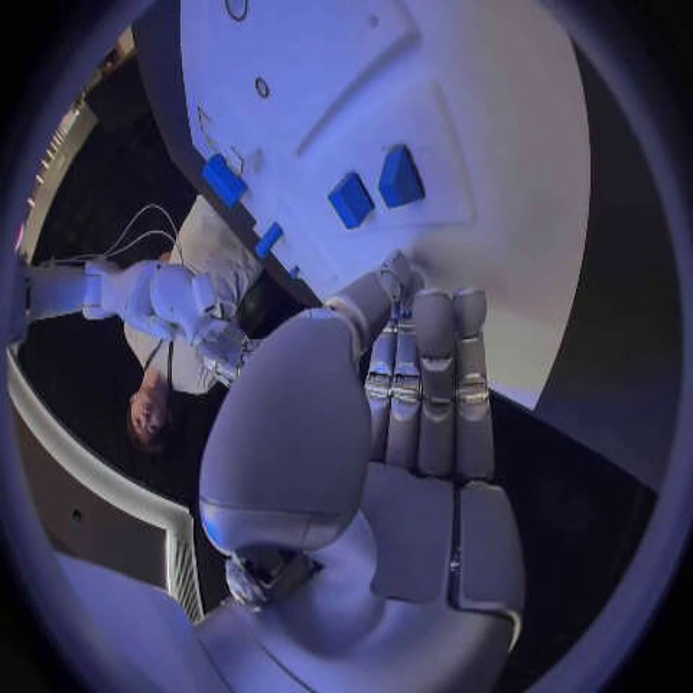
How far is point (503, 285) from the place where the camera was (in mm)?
86

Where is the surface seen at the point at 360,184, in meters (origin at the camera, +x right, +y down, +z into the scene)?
(0.006, -0.074, 0.095)

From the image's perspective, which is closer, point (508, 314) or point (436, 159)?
point (436, 159)

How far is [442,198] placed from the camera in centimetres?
7.2

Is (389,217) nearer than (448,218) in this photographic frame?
No

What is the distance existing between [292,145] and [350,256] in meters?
0.096

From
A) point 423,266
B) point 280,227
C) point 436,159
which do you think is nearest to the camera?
point 436,159

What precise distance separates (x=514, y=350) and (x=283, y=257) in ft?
1.140

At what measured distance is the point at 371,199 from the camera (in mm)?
101

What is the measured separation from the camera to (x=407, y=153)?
0.214ft

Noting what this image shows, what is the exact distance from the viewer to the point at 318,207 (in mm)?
149

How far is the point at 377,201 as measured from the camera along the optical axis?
0.100m

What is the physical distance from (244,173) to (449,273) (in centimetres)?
24.5

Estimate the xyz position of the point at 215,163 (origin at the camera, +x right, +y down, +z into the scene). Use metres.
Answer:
(-0.167, -0.185, 0.169)

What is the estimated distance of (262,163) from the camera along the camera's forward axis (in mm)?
145

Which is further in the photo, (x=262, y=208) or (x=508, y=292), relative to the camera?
(x=262, y=208)

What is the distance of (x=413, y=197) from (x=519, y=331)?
0.321 ft

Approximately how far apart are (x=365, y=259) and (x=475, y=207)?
0.107 m

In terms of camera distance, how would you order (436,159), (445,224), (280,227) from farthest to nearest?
1. (280,227)
2. (445,224)
3. (436,159)

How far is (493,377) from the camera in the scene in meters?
0.166

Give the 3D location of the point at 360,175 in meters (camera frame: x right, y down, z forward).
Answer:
(0.006, -0.077, 0.094)

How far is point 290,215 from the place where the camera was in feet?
0.638
